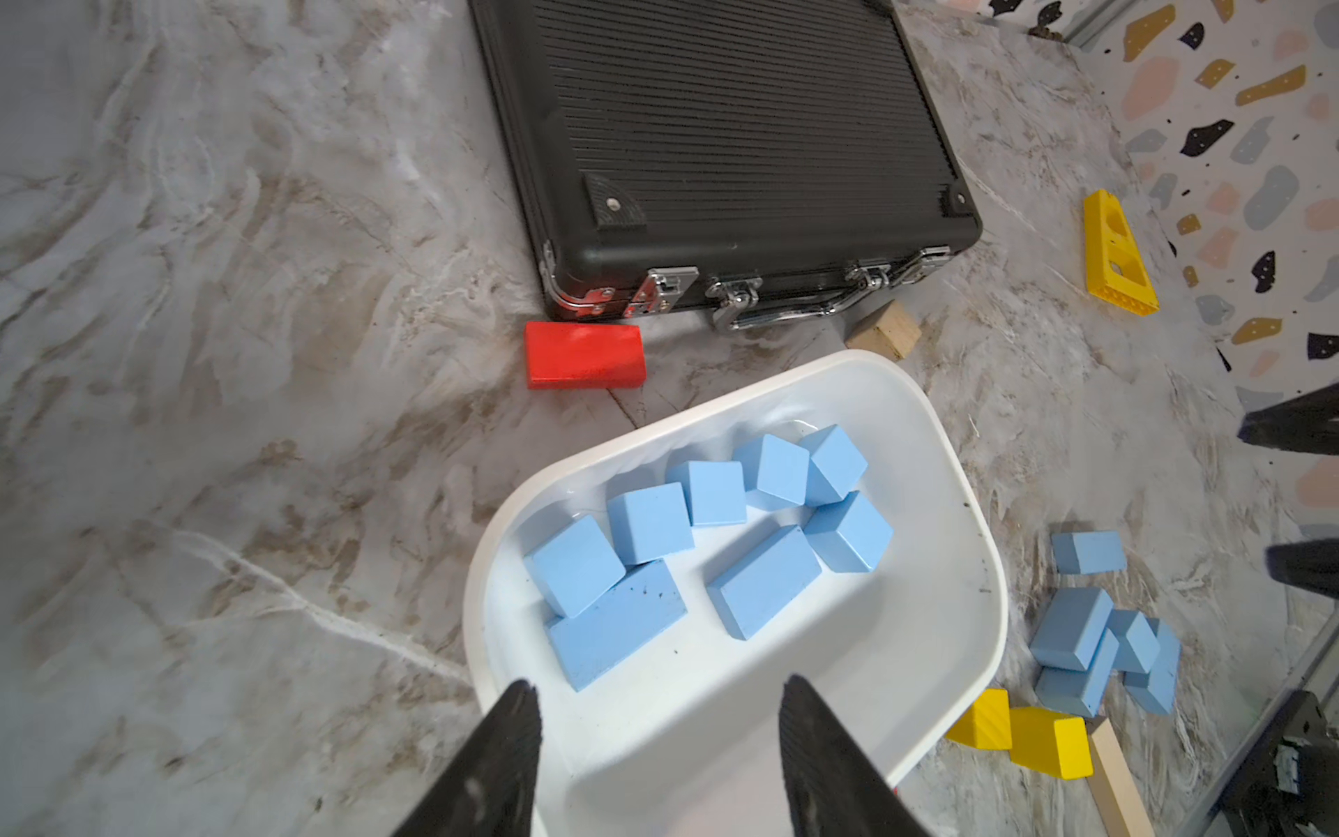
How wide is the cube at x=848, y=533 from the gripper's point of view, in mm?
Approximately 40 millimeters.
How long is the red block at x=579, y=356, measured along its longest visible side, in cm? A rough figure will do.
Estimated 6 centimeters.
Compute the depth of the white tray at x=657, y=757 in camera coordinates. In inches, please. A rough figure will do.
9 inches from the camera.
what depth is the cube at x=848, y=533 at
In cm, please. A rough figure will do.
About 25 centimeters.
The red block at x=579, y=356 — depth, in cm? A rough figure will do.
Somewhere near 24 centimeters.
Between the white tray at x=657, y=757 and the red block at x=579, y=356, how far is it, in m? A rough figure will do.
About 0.18 meters, straight-line.
